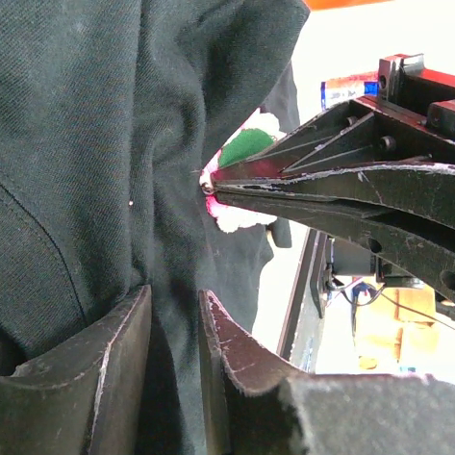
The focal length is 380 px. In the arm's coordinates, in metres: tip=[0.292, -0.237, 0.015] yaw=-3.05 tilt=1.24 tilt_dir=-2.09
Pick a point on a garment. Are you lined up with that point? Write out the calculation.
Garment: at (22, 143)
Spot straight below the gripper: (167, 295)
Gap right in the picture ≈ -0.064 m
Gap up in the picture ≈ 0.045 m
Picture right, in the arm's axes = (cos(yaw), sin(yaw)) = (cos(-3.05), sin(-3.05)) = (-0.996, -0.091)
Picture up, in the arm's axes = (-sin(yaw), cos(yaw)) = (0.091, -0.996)
Move = gap right × picture right + gap up × picture up = -0.064 × (-0.996, -0.091) + 0.045 × (0.091, -0.996) = (0.068, -0.039) m
Goal = tip + move = (0.292, -0.237) + (0.068, -0.039) = (0.360, -0.276) m
Distance to move = √(0.068² + (-0.039)²) = 0.078 m
Lined up (within 0.02 m)? 0.078 ≥ 0.02, so no
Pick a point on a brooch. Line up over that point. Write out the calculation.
Brooch: at (246, 143)
Spot straight below the gripper: (167, 295)
Gap right in the picture ≈ 0.062 m
Gap up in the picture ≈ 0.076 m
Picture right, in the arm's axes = (cos(yaw), sin(yaw)) = (cos(-3.05), sin(-3.05)) = (-0.996, -0.091)
Picture up, in the arm's axes = (-sin(yaw), cos(yaw)) = (0.091, -0.996)
Move = gap right × picture right + gap up × picture up = 0.062 × (-0.996, -0.091) + 0.076 × (0.091, -0.996) = (-0.055, -0.081) m
Goal = tip + move = (0.292, -0.237) + (-0.055, -0.081) = (0.237, -0.318) m
Distance to move = √((-0.055)² + (-0.081)²) = 0.098 m
Lined up before moving (within 0.02 m)? 0.098 ≥ 0.02, so no
